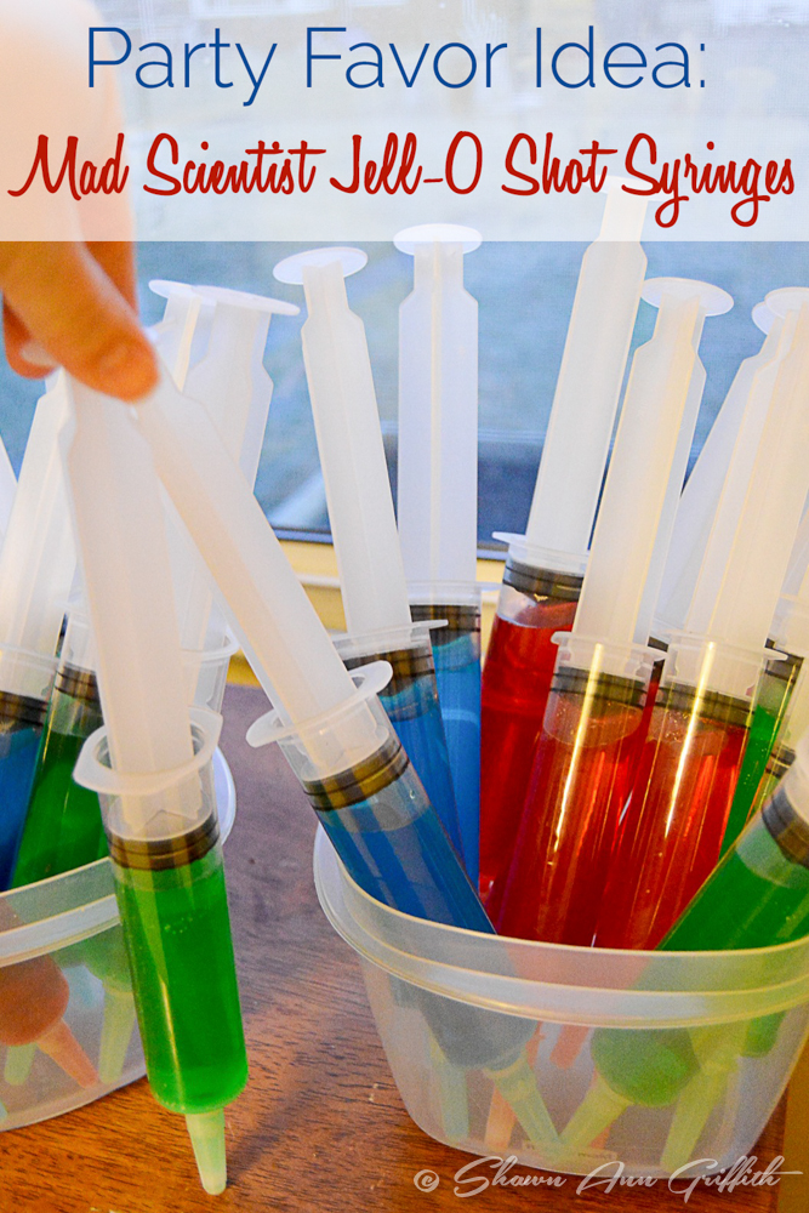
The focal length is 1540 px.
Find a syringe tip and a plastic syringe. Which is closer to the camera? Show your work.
Syringe tip: at (209, 1149), depth: about 40.6 cm
Plastic syringe: at (158, 784), depth: about 35.9 cm
Comparison: 35.9 < 40.6
Closer to the camera: plastic syringe
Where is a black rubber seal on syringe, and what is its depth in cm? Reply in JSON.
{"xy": [165, 848], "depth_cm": 37.7}
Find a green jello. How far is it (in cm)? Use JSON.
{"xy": [183, 981], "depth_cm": 38.7}
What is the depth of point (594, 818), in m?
0.410
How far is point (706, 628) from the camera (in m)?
0.408
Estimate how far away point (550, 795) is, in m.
0.411
